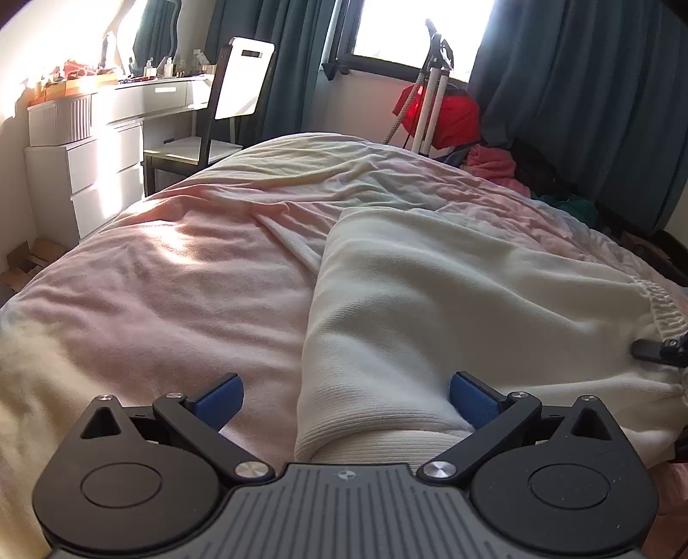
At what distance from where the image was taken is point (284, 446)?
14.6 cm

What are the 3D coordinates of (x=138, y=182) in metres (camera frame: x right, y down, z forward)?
(-0.802, -0.454, 0.979)

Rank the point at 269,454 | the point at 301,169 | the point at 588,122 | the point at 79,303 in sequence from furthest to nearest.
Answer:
the point at 588,122 > the point at 301,169 > the point at 79,303 > the point at 269,454

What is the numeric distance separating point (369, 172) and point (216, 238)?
12.64 inches

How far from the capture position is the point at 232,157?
1.676 ft

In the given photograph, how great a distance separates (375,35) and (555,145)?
3.846ft

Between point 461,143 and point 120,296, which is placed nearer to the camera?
point 120,296

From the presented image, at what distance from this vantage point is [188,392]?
0.497ft

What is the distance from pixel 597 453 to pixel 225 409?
0.125 metres

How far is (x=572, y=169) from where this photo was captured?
132.4cm

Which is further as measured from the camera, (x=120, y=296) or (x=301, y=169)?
(x=301, y=169)

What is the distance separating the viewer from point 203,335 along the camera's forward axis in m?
0.183

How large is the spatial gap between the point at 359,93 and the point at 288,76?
0.401m

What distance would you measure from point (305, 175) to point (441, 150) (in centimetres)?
120.8

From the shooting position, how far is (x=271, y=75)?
1.404 m

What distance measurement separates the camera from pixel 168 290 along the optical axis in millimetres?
204

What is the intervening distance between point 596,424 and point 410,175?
532 mm

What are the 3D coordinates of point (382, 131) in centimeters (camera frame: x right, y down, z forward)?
(19.6, -92.8, 157.6)

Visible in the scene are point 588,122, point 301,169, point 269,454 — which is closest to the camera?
point 269,454

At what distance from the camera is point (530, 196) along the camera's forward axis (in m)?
1.174

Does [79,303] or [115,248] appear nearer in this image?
[79,303]

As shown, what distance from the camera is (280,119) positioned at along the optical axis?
1.554m

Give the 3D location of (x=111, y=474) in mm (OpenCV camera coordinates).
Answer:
(-51, 38, 48)
